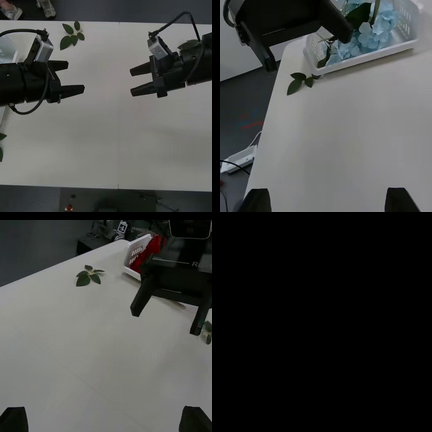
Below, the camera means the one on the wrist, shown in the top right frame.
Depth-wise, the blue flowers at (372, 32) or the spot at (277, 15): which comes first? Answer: The spot at (277, 15)
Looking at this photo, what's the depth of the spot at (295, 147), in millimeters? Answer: 447 mm
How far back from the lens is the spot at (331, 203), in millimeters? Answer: 325 mm
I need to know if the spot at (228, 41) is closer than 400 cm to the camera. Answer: Yes
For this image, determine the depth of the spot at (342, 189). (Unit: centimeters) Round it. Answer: 33 cm
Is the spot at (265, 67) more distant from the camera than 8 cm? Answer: Yes
